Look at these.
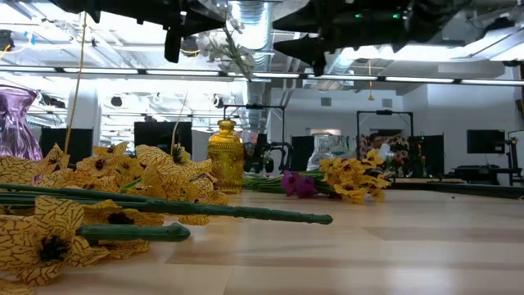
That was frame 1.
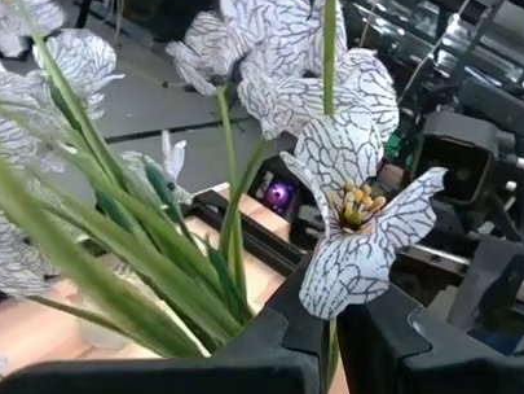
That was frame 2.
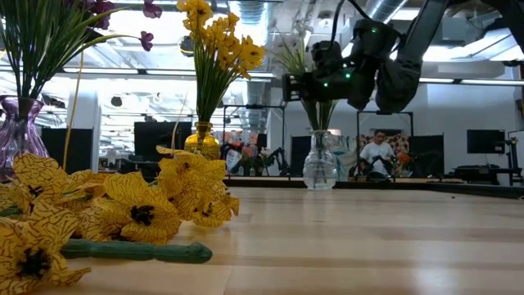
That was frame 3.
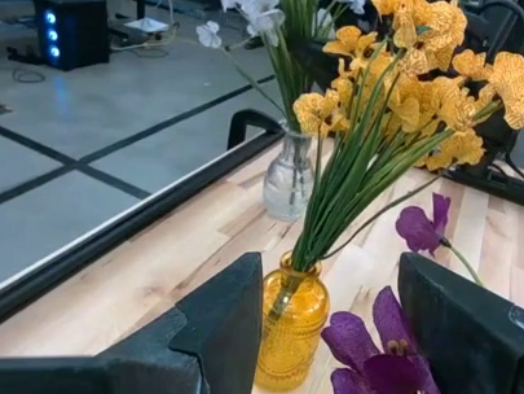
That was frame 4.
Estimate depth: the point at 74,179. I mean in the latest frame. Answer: 2078 millimeters
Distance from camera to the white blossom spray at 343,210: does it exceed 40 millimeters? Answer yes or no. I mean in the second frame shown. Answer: yes
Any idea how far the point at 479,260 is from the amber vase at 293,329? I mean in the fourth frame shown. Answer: 371 millimeters
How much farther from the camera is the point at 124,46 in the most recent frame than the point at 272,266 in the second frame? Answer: 3217 millimeters
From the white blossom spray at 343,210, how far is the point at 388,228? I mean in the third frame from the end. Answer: 11 millimeters
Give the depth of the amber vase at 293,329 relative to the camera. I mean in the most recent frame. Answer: 337 millimeters
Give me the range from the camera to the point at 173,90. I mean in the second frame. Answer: 4097 millimeters
